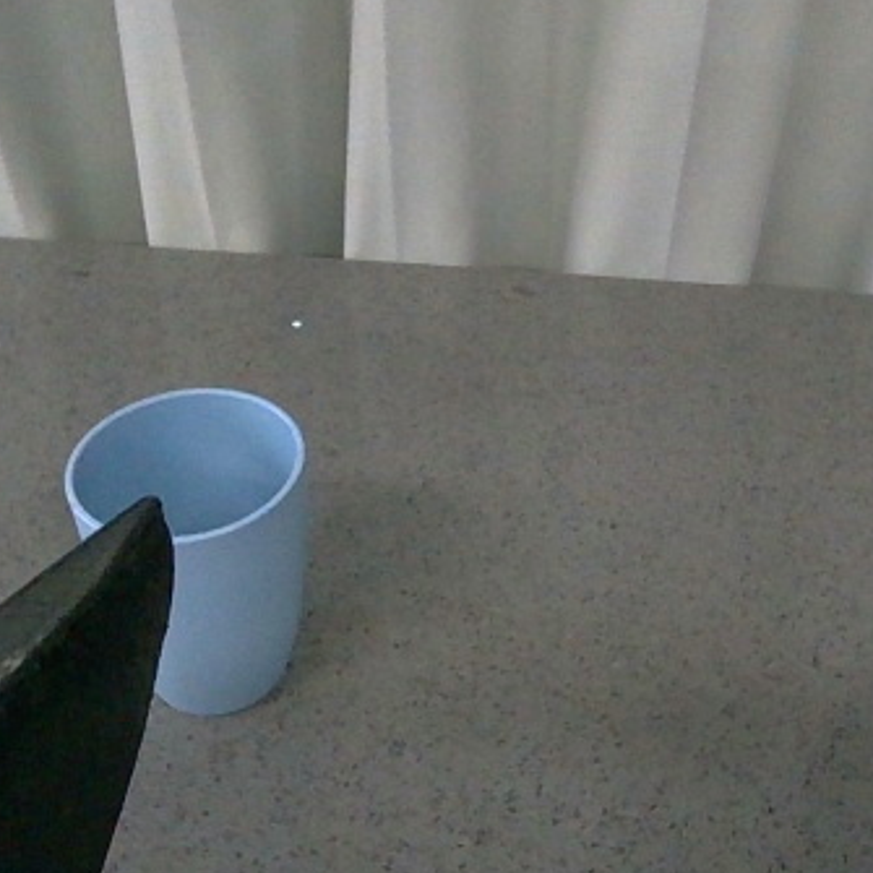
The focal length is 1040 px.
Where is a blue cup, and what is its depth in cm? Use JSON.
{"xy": [214, 449], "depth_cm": 39.5}
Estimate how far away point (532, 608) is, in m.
0.442
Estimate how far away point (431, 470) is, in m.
0.518
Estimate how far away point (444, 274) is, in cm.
69.1
